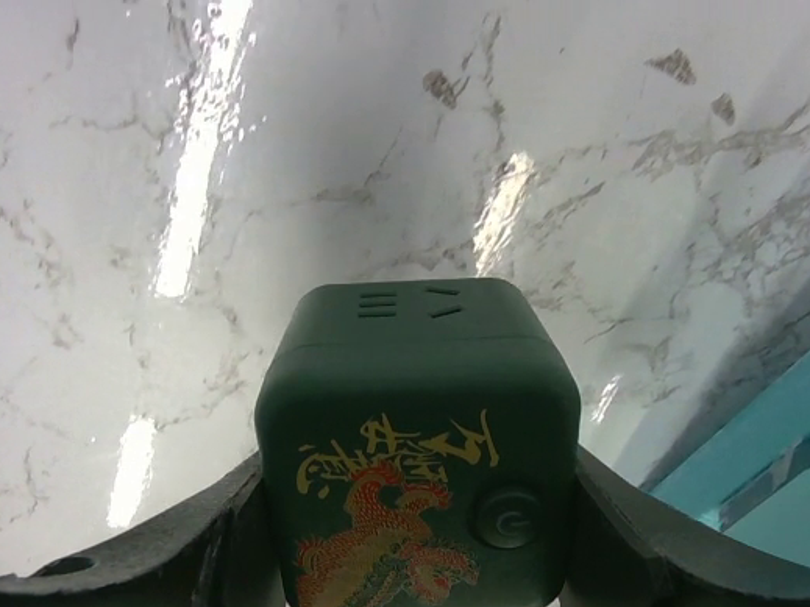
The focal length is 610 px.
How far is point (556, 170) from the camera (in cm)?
17.2
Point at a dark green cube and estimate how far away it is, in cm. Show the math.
Position in the image: (417, 448)
Edges: (261, 459), (578, 444)
Span in the image = √((578 - 261)² + (459 - 444)²) = 317 px
Real span ≈ 5.5 cm
Distance = focal length · real span / span in the image = 610 · 5.5 / 317 = 10.6 cm
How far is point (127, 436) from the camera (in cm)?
20.3
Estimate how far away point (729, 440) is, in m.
0.207
